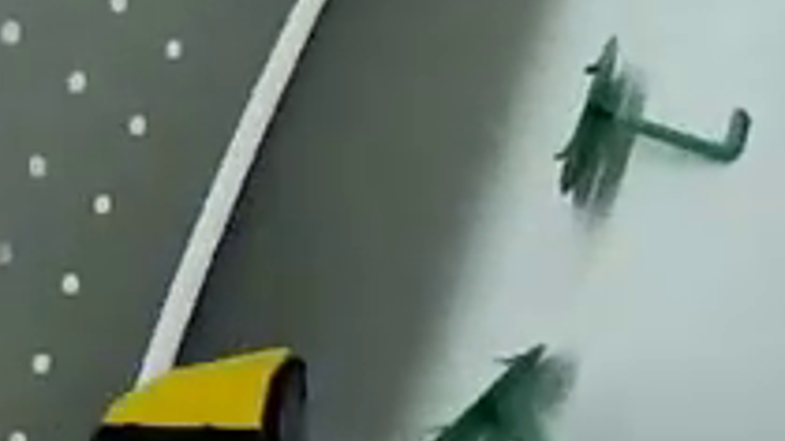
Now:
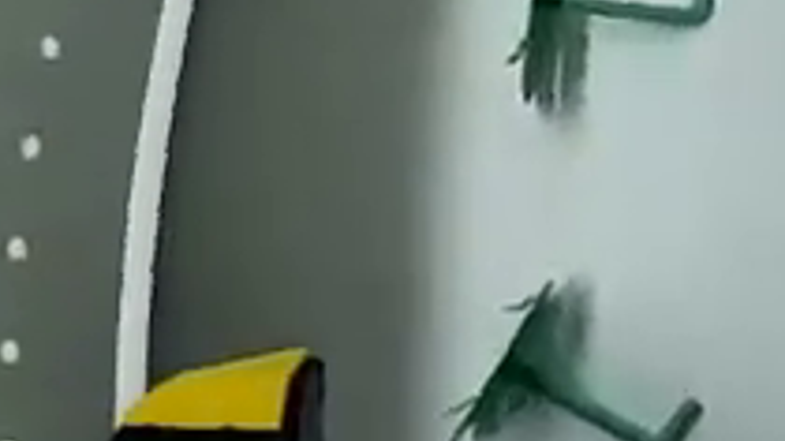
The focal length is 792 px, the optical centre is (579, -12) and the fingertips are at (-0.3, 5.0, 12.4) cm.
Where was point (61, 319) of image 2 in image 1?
[94, 344]
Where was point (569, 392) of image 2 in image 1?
out of view
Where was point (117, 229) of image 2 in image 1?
[162, 283]
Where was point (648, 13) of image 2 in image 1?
[686, 141]
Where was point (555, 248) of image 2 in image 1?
[556, 324]
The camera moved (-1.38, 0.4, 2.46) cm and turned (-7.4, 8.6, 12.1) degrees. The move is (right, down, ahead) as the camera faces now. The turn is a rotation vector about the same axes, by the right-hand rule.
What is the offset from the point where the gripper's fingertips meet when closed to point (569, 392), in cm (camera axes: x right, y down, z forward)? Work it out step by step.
Match in image 1: out of view, so can't triangulate
Depth by eye ≈ 15.6 cm
Right of the camera ≈ -0.2 cm
Down from the camera ≈ 8.8 cm
Offset = (right, down, depth) - fingertips = (-0.2, 8.8, 15.6) - (-0.3, 5.0, 12.4) = (0.1, 3.8, 3.2) cm
If I closed now, would that point be between the fingertips? no
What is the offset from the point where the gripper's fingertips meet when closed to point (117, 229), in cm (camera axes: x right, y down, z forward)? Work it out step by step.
Match in image 1: (162, 283)
Lens distortion: too large to triangulate
Depth by eye ≈ 18.2 cm
Right of the camera ≈ -12.6 cm
Down from the camera ≈ 6.6 cm
Offset = (right, down, depth) - fingertips = (-12.6, 6.6, 18.2) - (-0.3, 5.0, 12.4) = (-12.3, 1.6, 5.8) cm
If I closed now, would that point be between the fingertips? no
